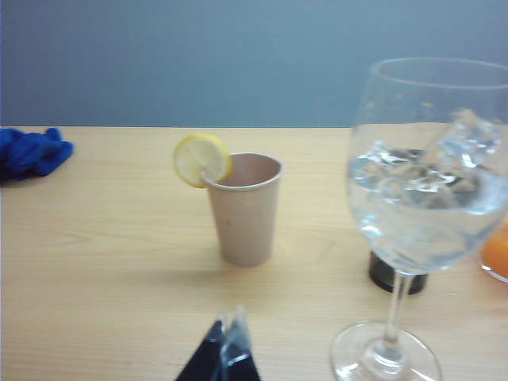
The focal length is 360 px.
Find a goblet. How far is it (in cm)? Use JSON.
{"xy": [424, 206], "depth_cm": 15.2}
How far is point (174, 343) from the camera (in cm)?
27.3
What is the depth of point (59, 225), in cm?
41.9
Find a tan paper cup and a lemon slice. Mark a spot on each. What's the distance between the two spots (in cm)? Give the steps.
Tan paper cup: pixel (245, 208), depth ≈ 30.6 cm
Lemon slice: pixel (202, 159), depth ≈ 32.4 cm
Gap in the image plane ≈ 5.9 cm
Depth gap = 32.4 − 30.6 = 1.8 cm
Total distance = √(gap in the image plane² + depth gap²) = √(5.9² + 1.8²) = 6.2 cm
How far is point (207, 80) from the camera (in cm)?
68.3
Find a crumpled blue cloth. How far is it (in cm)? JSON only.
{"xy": [31, 151], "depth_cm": 51.0}
